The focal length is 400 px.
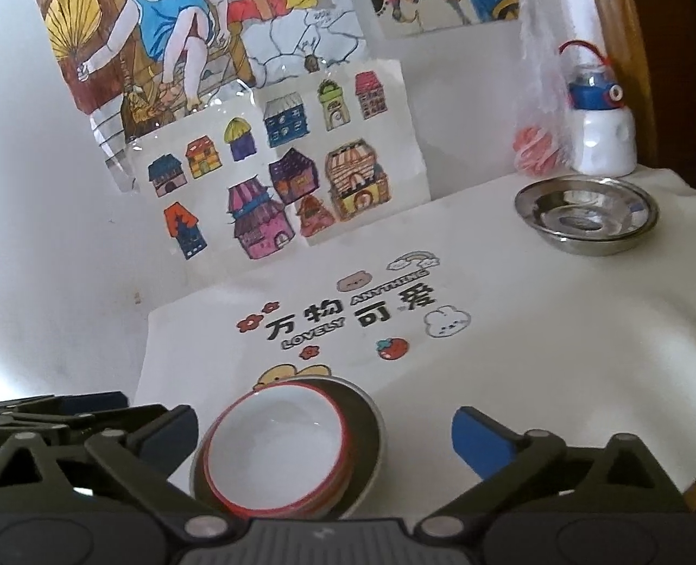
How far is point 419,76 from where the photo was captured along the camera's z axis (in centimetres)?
50.1

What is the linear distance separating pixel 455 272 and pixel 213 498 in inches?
12.56

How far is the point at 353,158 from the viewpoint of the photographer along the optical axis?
53.6 centimetres

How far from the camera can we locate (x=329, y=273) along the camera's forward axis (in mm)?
493

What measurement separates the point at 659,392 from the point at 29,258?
0.762m

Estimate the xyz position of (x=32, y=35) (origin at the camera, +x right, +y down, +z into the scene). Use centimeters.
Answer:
(-41.1, -34.7, 33.4)

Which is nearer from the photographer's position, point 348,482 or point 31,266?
point 348,482

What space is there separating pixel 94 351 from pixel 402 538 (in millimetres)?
677

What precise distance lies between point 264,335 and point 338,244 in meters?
0.187

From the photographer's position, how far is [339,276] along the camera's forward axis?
0.480 metres

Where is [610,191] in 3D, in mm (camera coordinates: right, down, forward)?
(319, -115, 404)

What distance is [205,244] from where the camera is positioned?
54.1cm

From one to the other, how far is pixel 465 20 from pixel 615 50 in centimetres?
24.3

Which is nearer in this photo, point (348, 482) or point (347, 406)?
point (348, 482)

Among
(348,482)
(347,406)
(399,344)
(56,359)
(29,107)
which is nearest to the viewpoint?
(348,482)

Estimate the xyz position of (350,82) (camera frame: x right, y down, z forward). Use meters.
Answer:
(0.006, -0.266, 0.488)

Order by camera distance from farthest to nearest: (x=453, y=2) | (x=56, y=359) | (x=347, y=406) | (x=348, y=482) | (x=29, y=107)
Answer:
1. (x=56, y=359)
2. (x=453, y=2)
3. (x=29, y=107)
4. (x=347, y=406)
5. (x=348, y=482)

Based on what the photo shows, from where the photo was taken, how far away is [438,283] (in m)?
0.409

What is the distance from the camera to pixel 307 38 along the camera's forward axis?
44.8 cm

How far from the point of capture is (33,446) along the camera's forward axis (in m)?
0.060

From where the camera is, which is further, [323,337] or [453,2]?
[453,2]

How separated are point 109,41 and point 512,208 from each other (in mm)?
566

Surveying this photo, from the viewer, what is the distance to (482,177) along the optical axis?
0.587 m
